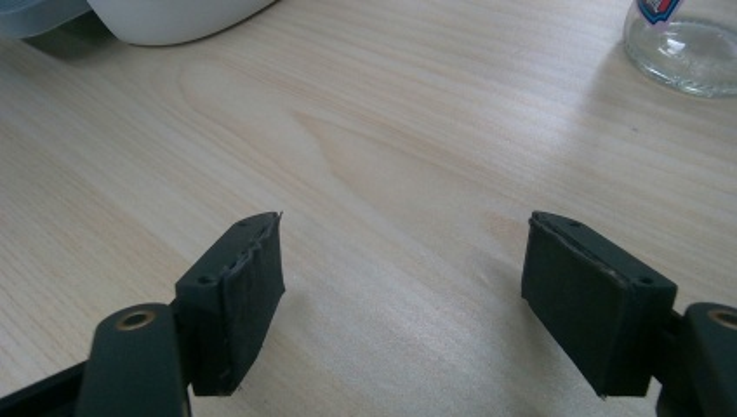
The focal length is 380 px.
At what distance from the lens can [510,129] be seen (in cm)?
14.4

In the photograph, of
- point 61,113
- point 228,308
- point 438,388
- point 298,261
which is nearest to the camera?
point 228,308

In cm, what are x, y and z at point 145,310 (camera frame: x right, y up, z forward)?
(-3.7, -1.7, 6.2)

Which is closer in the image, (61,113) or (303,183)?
(303,183)

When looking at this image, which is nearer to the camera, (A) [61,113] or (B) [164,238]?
(B) [164,238]

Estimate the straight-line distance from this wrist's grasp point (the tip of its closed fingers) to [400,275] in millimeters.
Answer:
14

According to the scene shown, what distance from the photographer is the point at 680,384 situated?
0.197ft

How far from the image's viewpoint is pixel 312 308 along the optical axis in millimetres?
112

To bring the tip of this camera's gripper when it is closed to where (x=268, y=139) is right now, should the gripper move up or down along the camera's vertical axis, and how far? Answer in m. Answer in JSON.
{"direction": "up", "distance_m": 0.033}

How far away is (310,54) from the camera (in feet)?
0.58

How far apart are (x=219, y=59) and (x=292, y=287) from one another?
0.401 feet

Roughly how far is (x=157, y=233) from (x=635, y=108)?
7.23 inches

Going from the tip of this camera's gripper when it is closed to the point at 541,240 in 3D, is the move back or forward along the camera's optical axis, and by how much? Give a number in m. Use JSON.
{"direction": "back", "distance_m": 0.029}

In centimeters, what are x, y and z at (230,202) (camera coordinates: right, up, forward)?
(-4.9, 0.2, 13.4)

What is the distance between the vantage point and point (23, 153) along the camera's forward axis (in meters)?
0.15

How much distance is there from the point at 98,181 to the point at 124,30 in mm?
80

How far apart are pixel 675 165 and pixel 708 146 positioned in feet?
0.05

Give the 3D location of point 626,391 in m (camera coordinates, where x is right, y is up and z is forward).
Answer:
(0.046, -0.033, 0.067)

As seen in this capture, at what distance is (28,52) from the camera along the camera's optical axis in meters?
0.19

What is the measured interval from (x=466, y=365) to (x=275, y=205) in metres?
0.08

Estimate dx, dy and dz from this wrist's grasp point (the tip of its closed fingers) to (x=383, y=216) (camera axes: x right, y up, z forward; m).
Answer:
(-0.004, 0.004, 0.014)

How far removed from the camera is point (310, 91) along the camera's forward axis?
0.532 ft

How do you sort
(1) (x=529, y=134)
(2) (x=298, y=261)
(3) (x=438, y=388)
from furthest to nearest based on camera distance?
(1) (x=529, y=134) → (2) (x=298, y=261) → (3) (x=438, y=388)

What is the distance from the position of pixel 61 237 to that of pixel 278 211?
2.99 inches

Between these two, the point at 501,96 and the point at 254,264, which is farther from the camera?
the point at 501,96

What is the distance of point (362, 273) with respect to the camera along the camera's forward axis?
0.382ft

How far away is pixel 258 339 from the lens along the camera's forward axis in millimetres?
78
